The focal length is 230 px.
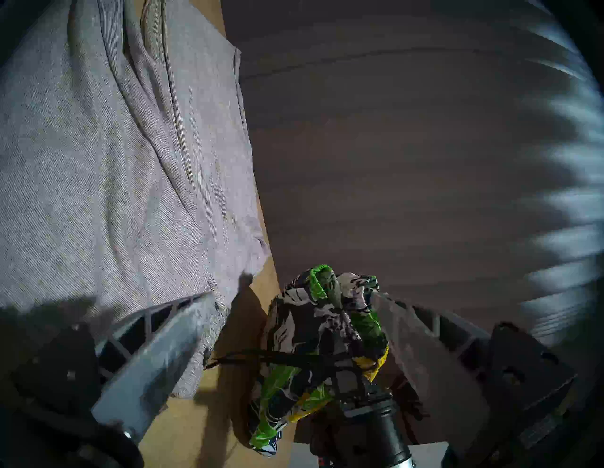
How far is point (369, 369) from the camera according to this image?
0.251m

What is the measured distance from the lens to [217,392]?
314 millimetres

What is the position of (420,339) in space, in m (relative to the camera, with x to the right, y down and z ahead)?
(0.043, 0.037, 0.074)

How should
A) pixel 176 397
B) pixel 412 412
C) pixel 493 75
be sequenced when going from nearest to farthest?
pixel 176 397 → pixel 493 75 → pixel 412 412

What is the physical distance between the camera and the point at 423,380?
7.1 cm

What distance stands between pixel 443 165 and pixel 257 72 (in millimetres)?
846

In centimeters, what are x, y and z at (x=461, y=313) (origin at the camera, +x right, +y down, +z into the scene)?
(91.1, 44.9, 115.2)

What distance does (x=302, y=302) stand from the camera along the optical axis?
327mm

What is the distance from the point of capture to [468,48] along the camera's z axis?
2.293ft

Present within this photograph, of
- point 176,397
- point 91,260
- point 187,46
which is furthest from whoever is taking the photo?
point 187,46

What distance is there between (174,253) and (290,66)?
0.899 metres

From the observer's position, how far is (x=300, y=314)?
327 millimetres

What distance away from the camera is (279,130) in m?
0.937

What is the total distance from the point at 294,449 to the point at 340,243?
2.906ft

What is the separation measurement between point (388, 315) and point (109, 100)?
0.261 metres

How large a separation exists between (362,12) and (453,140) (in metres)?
0.611

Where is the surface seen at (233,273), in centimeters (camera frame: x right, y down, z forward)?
(-9.9, 6.4, 35.5)

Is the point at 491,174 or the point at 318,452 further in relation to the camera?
the point at 491,174

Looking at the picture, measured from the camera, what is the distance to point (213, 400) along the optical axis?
0.989ft

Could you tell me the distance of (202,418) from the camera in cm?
27.0

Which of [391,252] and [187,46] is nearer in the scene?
[187,46]

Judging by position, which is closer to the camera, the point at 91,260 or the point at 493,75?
the point at 91,260

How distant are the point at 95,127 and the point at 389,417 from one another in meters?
0.401
